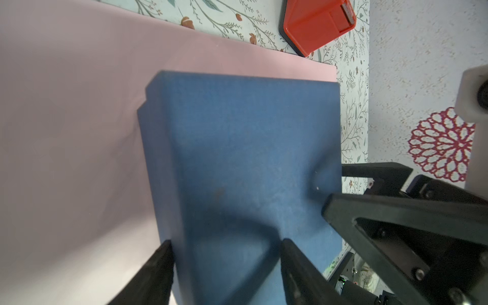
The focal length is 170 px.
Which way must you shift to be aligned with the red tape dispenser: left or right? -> Right.
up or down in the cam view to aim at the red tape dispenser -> Up.
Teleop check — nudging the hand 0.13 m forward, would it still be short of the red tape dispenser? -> Yes.
